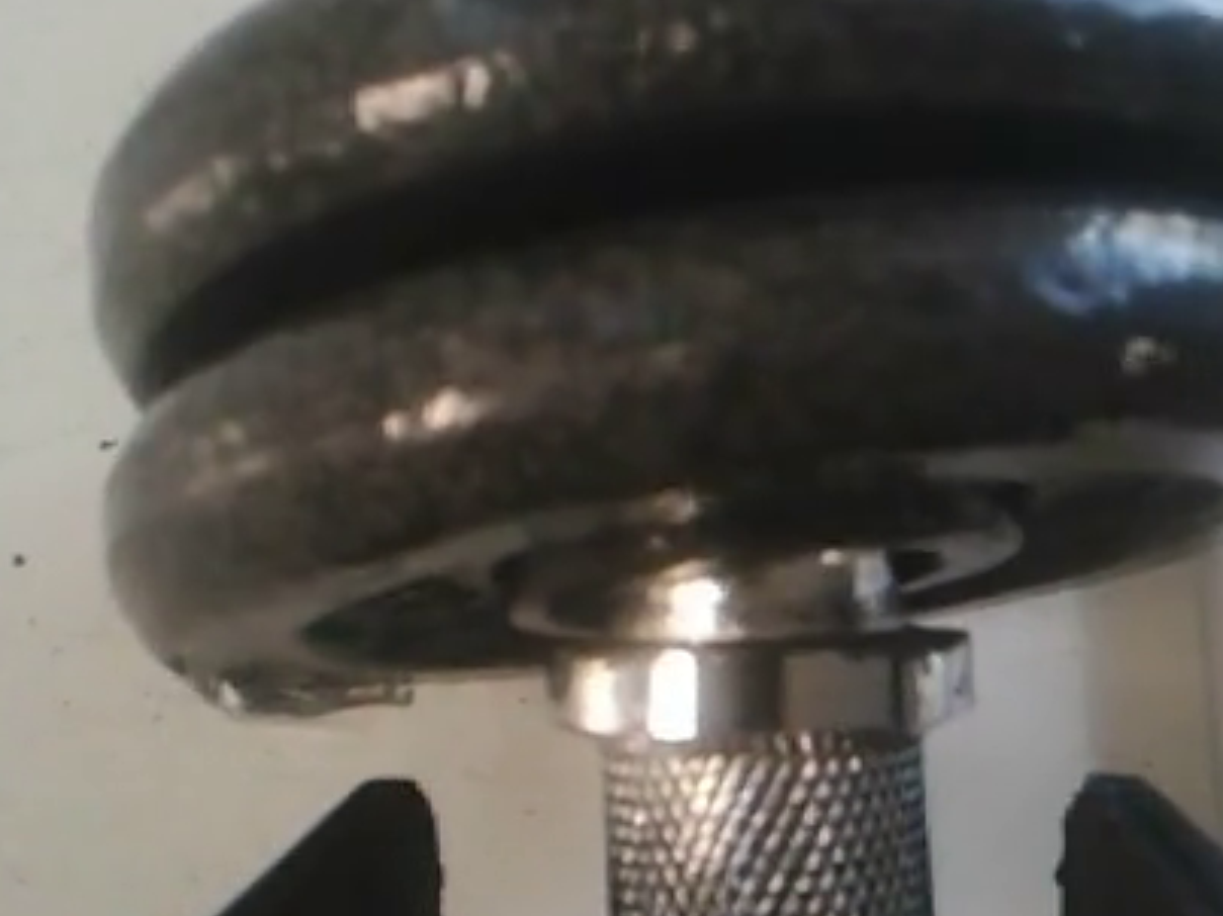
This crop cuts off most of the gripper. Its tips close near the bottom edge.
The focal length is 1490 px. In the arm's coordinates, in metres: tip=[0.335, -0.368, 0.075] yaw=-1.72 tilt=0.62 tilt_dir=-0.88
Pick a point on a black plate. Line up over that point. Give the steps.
Black plate: at (711, 56)
Spot straight below the gripper: (552, 812)
Error right in the picture ≈ -0.027 m (as if seen from straight overhead; perspective puts the point's pixel right of the landing spot)
Error up in the picture ≈ 0.046 m
Picture right, in the arm's axes = (cos(yaw), sin(yaw)) = (cos(-1.72), sin(-1.72)) = (-0.149, -0.989)
Picture up, in the arm's axes = (-sin(yaw), cos(yaw)) = (0.989, -0.149)
Move = error right × picture right + error up × picture up = -0.027 × (-0.149, -0.989) + 0.046 × (0.989, -0.149) = (0.050, 0.020) m
Target = tip + move = (0.335, -0.368) + (0.050, 0.020) = (0.385, -0.348) m
Distance to move = √(0.050² + 0.020²) = 0.054 m
Lined up to begin with (within 0.02 m)? 0.054 ≥ 0.02, so no
